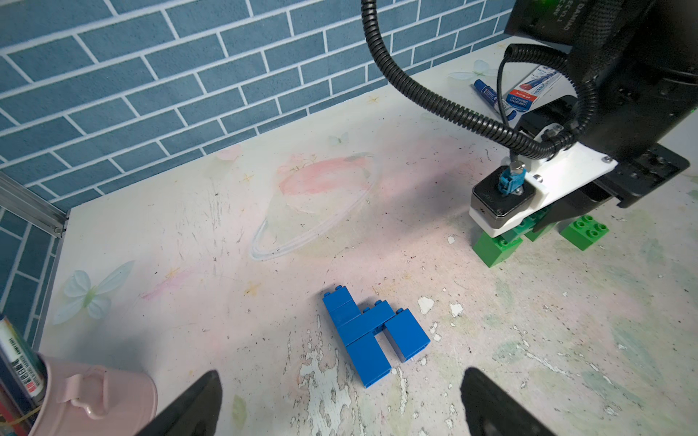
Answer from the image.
I need to know which is nearer the camera, pixel x=366, y=105 or pixel x=139, y=338.
It's pixel x=139, y=338.

I need to know which is nearer the camera, pixel x=304, y=180 or pixel x=604, y=19.
It's pixel x=604, y=19.

I need to know which is nearer the camera, pixel x=490, y=94 or pixel x=321, y=280.
It's pixel x=321, y=280.

What's the range from the camera to pixel x=112, y=77, in cm?
That's 38.7 cm.

